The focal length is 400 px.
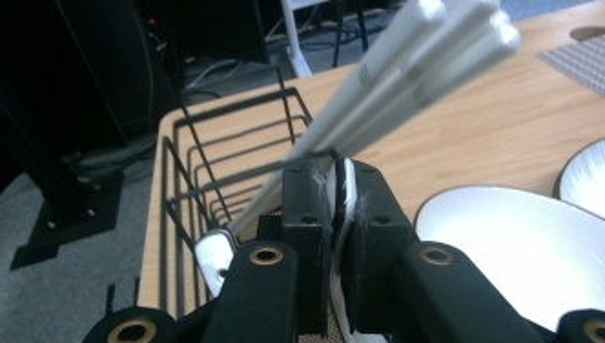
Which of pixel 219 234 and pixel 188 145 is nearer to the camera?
pixel 219 234

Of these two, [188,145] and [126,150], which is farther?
[126,150]

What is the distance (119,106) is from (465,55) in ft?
5.060

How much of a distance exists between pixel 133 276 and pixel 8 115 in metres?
0.571

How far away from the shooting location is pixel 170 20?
6.006 ft

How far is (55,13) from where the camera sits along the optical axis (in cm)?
123.1

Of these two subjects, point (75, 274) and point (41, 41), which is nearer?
point (75, 274)

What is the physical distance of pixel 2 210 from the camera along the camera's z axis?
1.426 m

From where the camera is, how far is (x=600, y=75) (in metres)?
0.428

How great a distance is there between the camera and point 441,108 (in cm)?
43.5

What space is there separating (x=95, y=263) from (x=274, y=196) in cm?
114.2

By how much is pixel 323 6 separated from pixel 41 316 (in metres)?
1.832

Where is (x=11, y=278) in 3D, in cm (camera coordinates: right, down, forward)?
(-88.3, 32.4, 116.1)

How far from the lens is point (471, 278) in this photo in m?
0.067

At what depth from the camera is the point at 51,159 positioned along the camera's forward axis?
4.051 ft

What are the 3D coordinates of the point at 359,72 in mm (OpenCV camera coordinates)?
(18, -31, 126)

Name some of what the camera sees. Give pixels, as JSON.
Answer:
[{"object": "white spoon", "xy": [347, 185]}, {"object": "black wire basket", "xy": [225, 154]}]

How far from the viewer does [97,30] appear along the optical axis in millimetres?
1284
